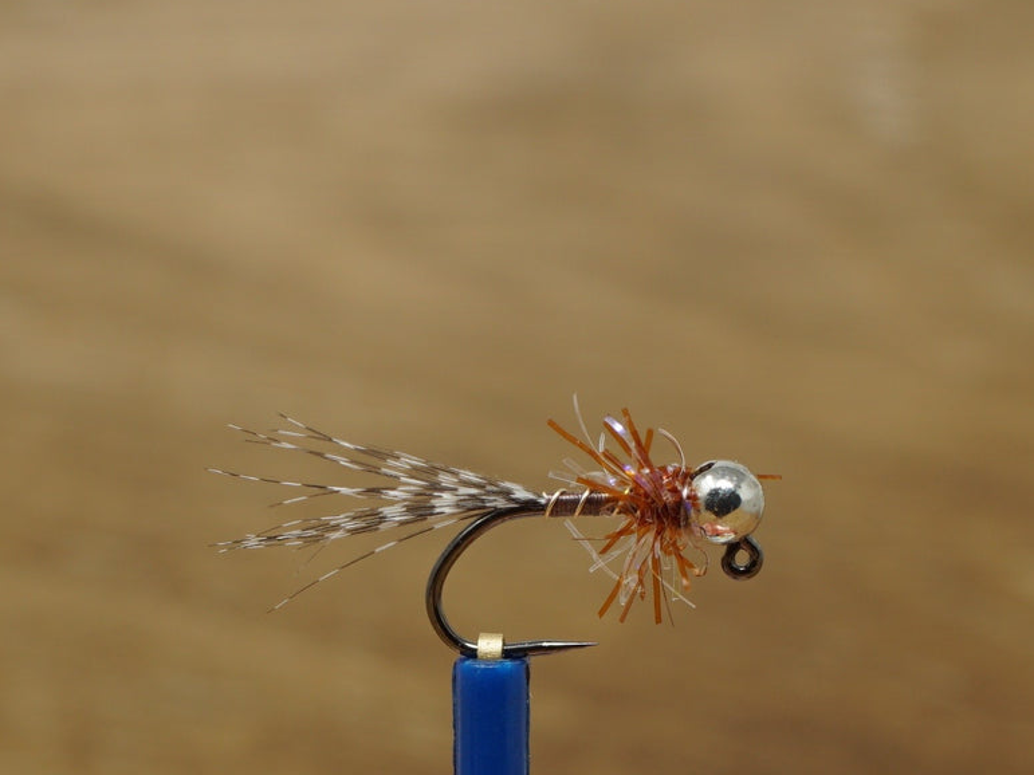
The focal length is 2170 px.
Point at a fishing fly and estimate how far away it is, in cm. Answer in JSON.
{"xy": [482, 502], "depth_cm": 8.7}
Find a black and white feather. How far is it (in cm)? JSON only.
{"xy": [390, 499], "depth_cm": 9.1}
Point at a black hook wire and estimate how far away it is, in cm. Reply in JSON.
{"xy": [494, 644], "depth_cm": 8.3}
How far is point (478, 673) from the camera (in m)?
0.081
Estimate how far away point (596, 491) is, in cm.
8.6
